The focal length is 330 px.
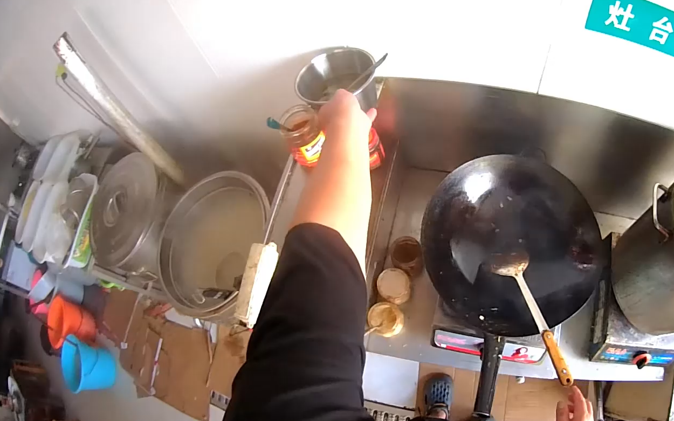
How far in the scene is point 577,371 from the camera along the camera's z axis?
64.5 cm

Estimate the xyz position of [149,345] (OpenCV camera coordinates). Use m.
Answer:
(-1.209, 0.764, 1.696)

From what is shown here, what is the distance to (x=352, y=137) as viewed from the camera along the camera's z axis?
1.442 feet

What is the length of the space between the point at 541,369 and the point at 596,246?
33.4 cm

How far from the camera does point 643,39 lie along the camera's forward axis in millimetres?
330

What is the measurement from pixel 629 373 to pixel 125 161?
1.82 meters

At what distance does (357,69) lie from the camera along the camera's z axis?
0.62 m

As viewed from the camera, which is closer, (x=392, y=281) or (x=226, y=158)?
(x=392, y=281)

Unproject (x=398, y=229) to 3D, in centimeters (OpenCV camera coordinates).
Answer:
(17.4, 5.4, 93.3)

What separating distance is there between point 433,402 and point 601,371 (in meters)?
0.65

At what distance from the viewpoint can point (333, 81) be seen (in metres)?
0.66

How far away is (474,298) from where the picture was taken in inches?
23.77

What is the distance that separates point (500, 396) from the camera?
1050 mm

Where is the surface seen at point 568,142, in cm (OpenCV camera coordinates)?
(65.2, -21.4, 78.0)

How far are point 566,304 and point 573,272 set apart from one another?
0.222 feet

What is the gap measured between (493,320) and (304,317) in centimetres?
47.1

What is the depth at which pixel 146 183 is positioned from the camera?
986 millimetres

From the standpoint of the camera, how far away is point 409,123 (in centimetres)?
100.0

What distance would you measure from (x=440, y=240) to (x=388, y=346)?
1.079ft
